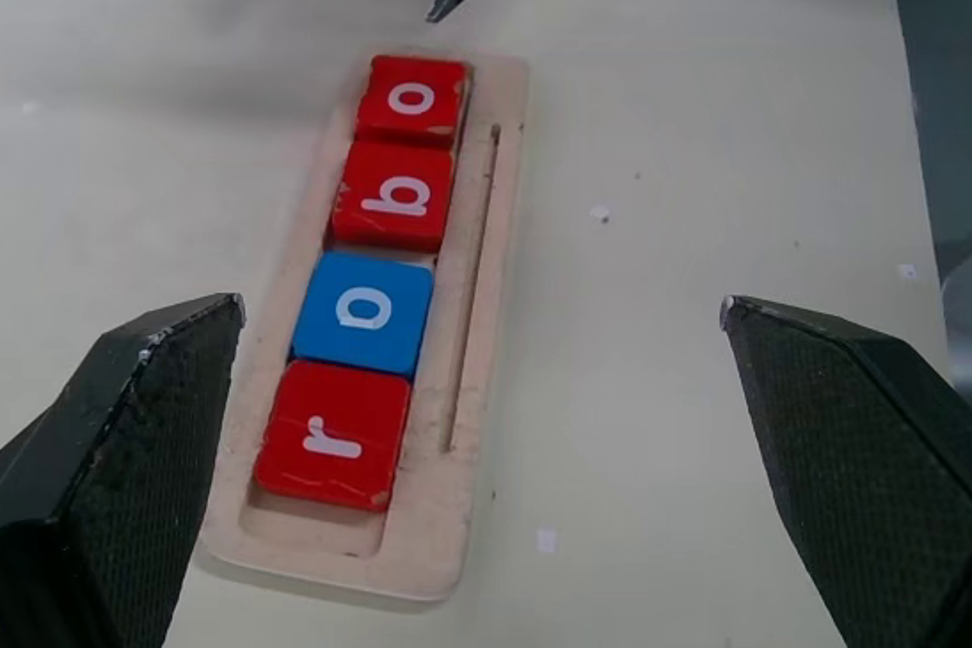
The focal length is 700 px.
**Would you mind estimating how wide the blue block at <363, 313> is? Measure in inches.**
1.2

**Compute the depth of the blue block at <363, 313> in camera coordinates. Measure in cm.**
17.7

